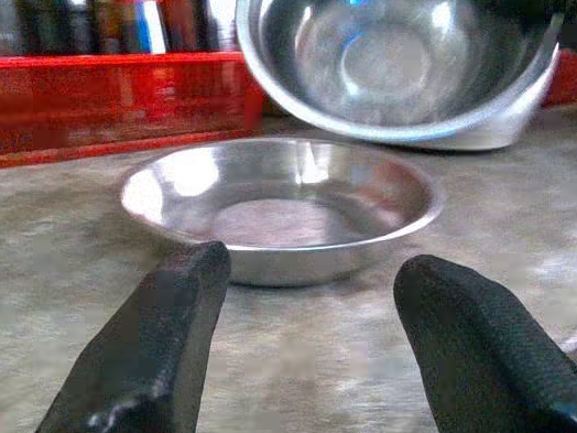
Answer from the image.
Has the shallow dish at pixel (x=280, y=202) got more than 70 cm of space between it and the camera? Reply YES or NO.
NO
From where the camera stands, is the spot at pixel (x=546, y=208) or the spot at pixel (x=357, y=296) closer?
the spot at pixel (x=357, y=296)
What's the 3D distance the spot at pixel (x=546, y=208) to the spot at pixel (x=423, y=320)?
27.1 cm
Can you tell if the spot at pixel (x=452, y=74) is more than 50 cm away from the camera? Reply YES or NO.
NO
